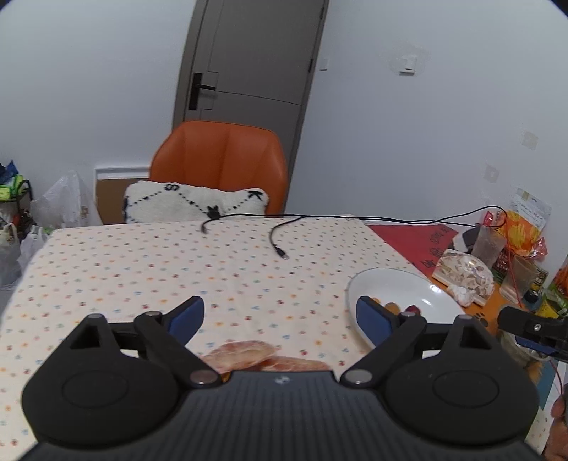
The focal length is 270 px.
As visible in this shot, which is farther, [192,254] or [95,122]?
[95,122]

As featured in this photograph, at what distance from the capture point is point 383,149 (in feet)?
3.752

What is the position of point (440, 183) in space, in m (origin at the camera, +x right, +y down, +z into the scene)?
(0.622, -0.212, 0.891)

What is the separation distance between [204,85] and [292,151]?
30.87 inches

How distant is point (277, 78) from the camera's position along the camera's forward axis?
4.975ft

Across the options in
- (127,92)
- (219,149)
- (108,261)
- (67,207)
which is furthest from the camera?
(127,92)

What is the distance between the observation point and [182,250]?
0.411m

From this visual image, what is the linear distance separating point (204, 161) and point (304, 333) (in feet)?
2.453

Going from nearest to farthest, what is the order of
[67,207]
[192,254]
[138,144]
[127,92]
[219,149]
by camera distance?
[192,254]
[219,149]
[67,207]
[127,92]
[138,144]

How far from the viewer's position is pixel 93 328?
0.076 meters

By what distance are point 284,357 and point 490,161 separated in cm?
92.5

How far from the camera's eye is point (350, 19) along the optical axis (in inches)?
46.24

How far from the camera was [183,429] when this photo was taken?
40 mm

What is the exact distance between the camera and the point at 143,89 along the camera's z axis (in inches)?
47.69

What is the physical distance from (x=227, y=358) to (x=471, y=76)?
114.7 centimetres

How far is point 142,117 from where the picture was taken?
1301 millimetres

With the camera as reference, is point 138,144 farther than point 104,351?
Yes

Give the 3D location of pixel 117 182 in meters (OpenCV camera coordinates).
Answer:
(-0.976, -0.328, 1.323)

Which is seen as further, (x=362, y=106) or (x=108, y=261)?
(x=362, y=106)

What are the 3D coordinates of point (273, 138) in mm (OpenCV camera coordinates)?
(-31, -343, 876)

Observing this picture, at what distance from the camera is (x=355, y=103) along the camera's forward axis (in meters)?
1.272

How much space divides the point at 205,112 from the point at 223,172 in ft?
2.632

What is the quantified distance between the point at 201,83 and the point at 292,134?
0.731 meters
